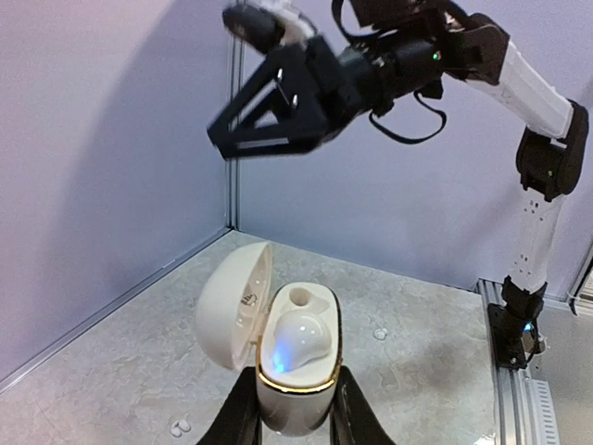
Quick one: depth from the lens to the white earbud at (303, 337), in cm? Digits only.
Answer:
7.3
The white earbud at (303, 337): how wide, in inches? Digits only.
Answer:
0.5
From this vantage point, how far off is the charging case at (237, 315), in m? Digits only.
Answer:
0.074
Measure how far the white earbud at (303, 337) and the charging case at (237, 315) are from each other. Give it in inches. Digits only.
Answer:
0.7
